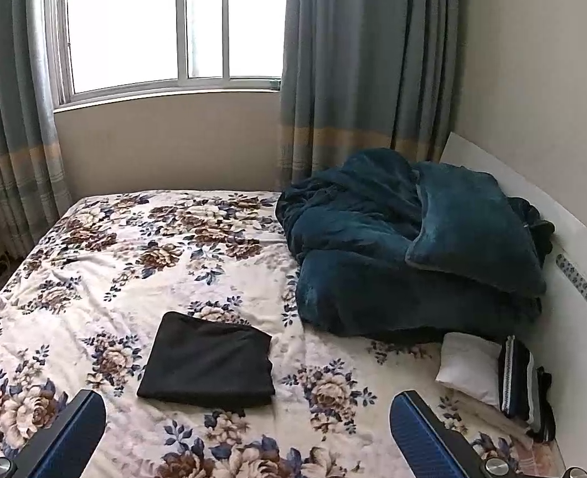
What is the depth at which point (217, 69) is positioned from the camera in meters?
1.837

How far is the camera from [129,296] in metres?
0.985

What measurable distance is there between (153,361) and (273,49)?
1.762 meters

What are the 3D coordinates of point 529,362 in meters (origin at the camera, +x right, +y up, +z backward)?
(0.769, -0.347, -0.844)

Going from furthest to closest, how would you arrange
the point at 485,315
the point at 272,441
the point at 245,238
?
the point at 245,238 → the point at 485,315 → the point at 272,441

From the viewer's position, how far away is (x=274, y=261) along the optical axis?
3.965ft

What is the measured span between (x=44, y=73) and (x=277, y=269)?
1719mm

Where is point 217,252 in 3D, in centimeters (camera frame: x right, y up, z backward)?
(-27.6, -4.6, -123.0)

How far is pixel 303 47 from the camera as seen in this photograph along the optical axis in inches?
62.61

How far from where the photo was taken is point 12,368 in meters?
0.667

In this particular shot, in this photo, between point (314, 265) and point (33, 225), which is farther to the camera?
point (33, 225)

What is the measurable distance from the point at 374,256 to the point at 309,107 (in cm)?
107.4

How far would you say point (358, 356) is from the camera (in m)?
0.898

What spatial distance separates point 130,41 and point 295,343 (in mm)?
1972

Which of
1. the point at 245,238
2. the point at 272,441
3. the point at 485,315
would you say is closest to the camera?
the point at 272,441

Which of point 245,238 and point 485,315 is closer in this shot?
point 485,315

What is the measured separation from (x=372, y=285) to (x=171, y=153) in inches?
57.14

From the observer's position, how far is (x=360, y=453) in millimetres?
655

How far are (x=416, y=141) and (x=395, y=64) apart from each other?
0.466 m

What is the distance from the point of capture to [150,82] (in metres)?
1.829

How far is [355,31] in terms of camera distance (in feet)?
5.083

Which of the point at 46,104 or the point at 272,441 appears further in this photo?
the point at 46,104

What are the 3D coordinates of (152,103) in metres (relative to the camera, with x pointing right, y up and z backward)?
(-0.760, 0.786, -1.714)
